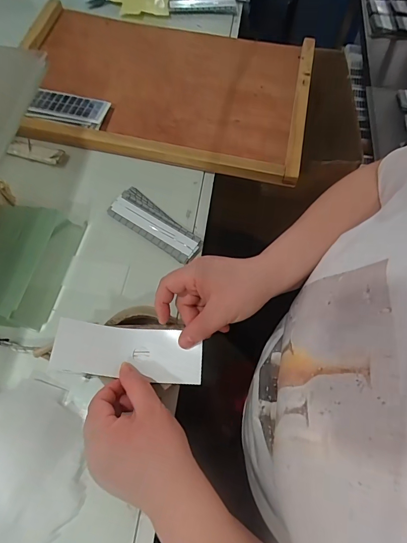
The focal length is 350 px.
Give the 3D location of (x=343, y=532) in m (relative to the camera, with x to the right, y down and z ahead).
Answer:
(0.089, 0.165, 0.224)

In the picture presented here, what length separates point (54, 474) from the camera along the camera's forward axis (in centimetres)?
34.4

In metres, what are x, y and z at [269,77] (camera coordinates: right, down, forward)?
(0.111, -0.326, 0.581)

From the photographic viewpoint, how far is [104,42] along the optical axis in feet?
2.000

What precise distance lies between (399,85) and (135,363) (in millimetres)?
1386

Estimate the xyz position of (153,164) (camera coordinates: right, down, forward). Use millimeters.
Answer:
(-73, -158, 512)

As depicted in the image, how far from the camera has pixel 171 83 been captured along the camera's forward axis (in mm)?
568

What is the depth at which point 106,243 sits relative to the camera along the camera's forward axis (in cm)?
45.6

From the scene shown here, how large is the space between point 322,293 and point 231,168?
9.97 inches

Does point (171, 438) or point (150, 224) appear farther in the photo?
point (150, 224)

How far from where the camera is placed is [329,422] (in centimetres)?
25.5

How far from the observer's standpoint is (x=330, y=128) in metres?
0.999

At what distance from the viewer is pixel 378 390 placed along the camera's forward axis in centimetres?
24.0

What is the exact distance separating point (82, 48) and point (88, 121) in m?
0.197

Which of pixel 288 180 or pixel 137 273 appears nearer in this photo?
pixel 137 273

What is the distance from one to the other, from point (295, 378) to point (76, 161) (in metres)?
0.420

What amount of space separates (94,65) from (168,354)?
1.682ft

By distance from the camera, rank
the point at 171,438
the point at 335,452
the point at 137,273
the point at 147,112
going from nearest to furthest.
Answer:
1. the point at 335,452
2. the point at 171,438
3. the point at 137,273
4. the point at 147,112

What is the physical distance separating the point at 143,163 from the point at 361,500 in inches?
18.12

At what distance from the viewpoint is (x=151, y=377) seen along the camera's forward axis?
1.144 ft

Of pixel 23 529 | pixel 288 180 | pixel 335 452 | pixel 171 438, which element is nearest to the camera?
pixel 335 452

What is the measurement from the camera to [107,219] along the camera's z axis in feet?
1.537

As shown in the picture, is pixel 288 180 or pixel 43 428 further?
pixel 288 180
